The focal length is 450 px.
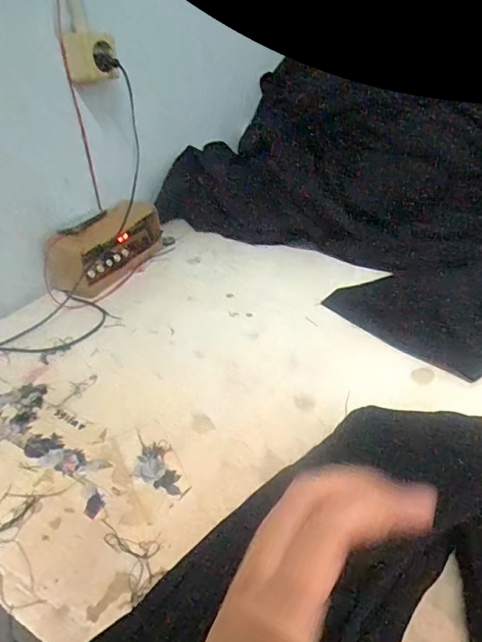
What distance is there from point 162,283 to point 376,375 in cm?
34.8

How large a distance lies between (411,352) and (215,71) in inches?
27.95

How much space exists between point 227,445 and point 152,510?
0.288ft

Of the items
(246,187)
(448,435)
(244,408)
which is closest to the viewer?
(448,435)

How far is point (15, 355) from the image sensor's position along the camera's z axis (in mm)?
564

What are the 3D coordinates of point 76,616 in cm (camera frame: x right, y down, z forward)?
(-11.6, 20.9, 32.3)

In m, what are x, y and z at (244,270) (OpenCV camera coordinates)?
(0.006, -0.077, 0.701)

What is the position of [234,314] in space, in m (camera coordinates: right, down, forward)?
(-0.009, -0.009, 0.608)

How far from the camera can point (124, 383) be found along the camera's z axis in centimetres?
51.5

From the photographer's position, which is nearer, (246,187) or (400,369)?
(400,369)

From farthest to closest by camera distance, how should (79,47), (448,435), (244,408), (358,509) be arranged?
(79,47) > (244,408) > (448,435) > (358,509)

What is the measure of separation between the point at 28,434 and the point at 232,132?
0.79 meters

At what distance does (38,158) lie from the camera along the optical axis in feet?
1.99

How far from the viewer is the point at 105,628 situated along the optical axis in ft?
1.02

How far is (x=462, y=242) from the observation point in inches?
25.05

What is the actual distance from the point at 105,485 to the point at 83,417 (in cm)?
9.2

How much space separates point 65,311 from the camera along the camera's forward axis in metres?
0.63

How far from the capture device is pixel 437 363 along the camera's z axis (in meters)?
0.49

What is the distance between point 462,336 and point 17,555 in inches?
19.27

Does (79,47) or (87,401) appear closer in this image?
(87,401)

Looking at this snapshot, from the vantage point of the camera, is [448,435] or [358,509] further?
[448,435]

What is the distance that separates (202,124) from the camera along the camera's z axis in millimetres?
924

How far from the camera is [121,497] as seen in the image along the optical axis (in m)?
0.40
